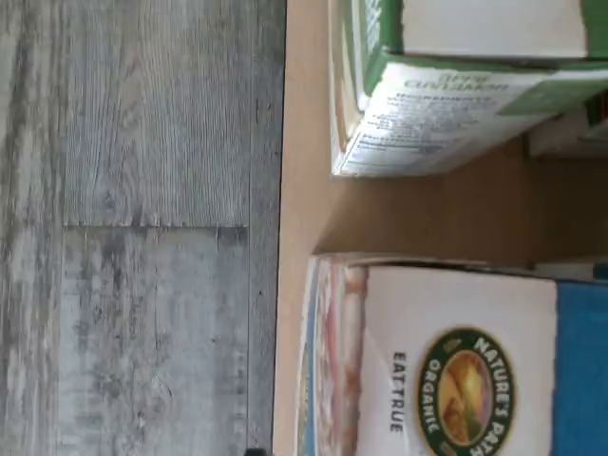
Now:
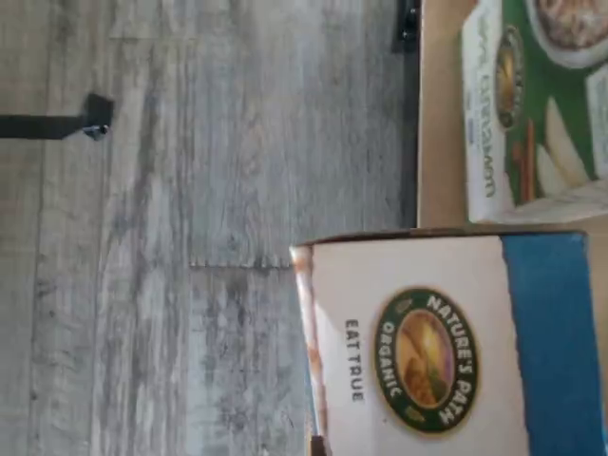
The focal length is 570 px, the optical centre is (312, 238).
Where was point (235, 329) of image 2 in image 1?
[110, 292]
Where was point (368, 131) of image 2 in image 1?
[257, 78]
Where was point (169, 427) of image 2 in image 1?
[41, 395]
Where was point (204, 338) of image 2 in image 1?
[78, 302]
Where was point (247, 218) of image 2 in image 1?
[125, 173]
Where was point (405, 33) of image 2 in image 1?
out of view
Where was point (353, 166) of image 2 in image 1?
[241, 117]
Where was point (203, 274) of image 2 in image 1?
[77, 233]
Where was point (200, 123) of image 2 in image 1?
[75, 70]
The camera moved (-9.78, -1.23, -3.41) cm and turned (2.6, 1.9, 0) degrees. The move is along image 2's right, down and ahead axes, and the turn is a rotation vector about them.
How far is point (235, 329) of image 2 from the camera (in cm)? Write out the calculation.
Same point in image 1: (110, 292)
Lens distortion: small
With the camera's turn undone = (110, 292) rotated by (-2.6, -1.9, 0) degrees = (87, 319)
Shift in x = 87 - 235 = -148 px
Pixels from centre = 87 - 312 = -225 px
Depth = (focal length * move right - pixels from centre * move ahead) / shift = (570 * (-9.78) - (-225) * (-3.41)) / (-148) = (-5574.6 - 767.25) / (-148) = -6341.85 / (-148) = 42.9 cm
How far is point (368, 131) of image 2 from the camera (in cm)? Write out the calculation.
Same point in image 1: (257, 78)
Lens distortion: small
With the camera's turn undone = (257, 78) rotated by (-2.6, -1.9, 0) degrees = (239, 105)
Shift in x = 239 - 368 = -129 px
Pixels from centre = 239 - 312 = -73 px
Depth = (focal length * move right - pixels from centre * move ahead) / shift = (570 * (-9.78) - (-73) * (-3.41)) / (-129) = (-5574.6 - 248.93) / (-129) = -5823.53 / (-129) = 45.1 cm
